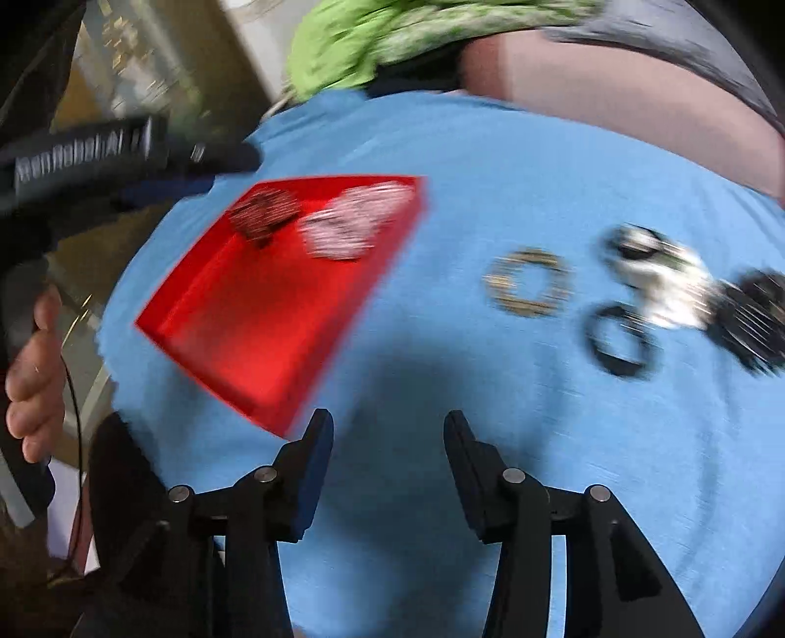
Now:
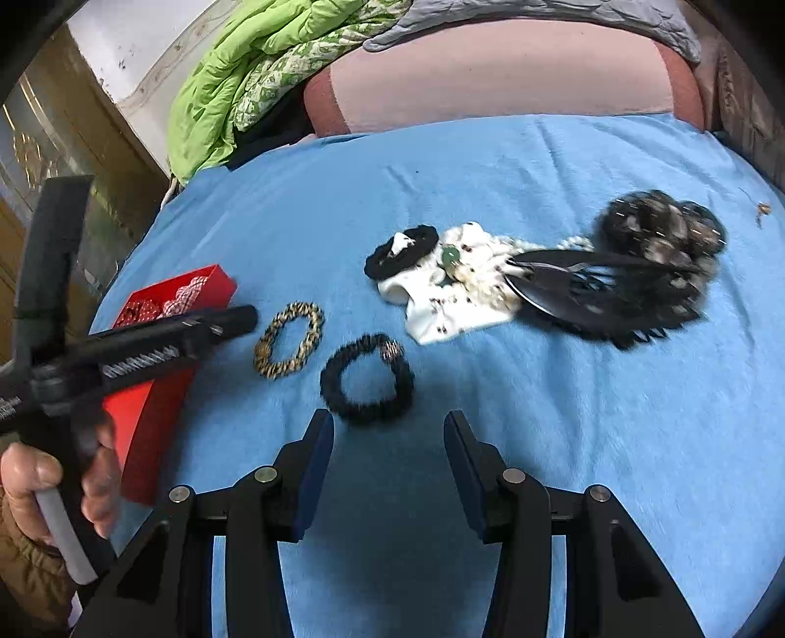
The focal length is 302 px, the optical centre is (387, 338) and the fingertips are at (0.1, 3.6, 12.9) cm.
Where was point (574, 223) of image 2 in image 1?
[725, 271]
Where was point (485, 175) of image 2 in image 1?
[667, 203]
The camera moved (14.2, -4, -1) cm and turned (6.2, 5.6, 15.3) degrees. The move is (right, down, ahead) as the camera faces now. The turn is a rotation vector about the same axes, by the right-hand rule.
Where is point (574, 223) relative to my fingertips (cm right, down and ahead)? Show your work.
Same point in image 1: (725, 271)
Lens distortion: too large to triangulate
Estimated depth ≈ 18.3 cm
Right of the camera ≈ 14.1 cm
Down from the camera ≈ -8.7 cm
Offset = (right, down, depth) − fingertips = (14.1, -8.7, 18.3) − (0.1, 3.6, 12.9) = (14.0, -12.3, 5.4) cm
Is that point where the fingertips would close? no
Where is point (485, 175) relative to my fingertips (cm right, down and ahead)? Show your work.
Same point in image 1: (667, 203)
Lens distortion: too large to triangulate
Estimated depth ≈ 24.8 cm
Right of the camera ≈ 9.4 cm
Down from the camera ≈ -15.6 cm
Offset = (right, down, depth) − fingertips = (9.4, -15.6, 24.8) − (0.1, 3.6, 12.9) = (9.3, -19.2, 11.9) cm
Is that point where the fingertips would close? no
